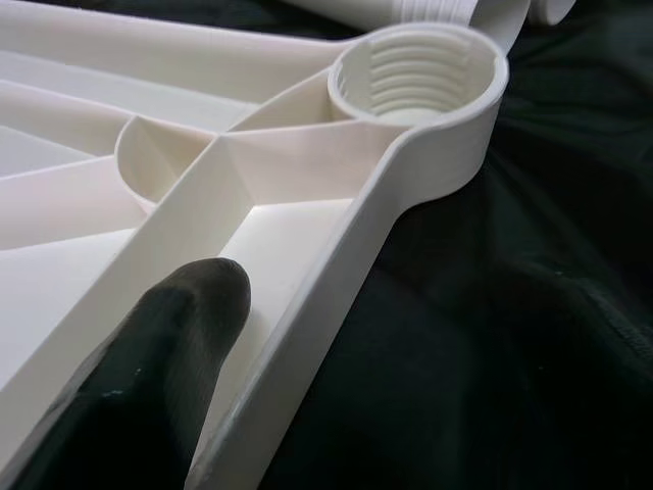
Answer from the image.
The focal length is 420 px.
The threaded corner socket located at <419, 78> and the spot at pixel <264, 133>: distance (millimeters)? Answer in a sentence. The distance of the threaded corner socket located at <419, 78> from the spot at pixel <264, 133> is about 56 mm.
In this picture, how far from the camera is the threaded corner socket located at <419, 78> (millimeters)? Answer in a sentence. Relative to the camera, the threaded corner socket located at <419, 78> sits at a depth of 139 mm.
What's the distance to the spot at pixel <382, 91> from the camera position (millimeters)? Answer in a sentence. The estimated depth of the spot at pixel <382, 91> from the camera is 140 mm.
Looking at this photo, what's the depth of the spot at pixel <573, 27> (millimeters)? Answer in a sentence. The distance between the lens and the spot at pixel <573, 27> is 168 mm.
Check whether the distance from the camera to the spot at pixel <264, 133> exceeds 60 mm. yes
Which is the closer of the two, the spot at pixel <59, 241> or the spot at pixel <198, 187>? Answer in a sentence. Of the spot at pixel <59, 241> and the spot at pixel <198, 187>, the lower depth value goes to the spot at pixel <198, 187>.
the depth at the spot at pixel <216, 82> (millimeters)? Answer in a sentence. The camera depth at the spot at pixel <216, 82> is 160 mm.
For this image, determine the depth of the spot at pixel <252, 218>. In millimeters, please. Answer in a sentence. In this image, the depth of the spot at pixel <252, 218> is roughly 147 mm.
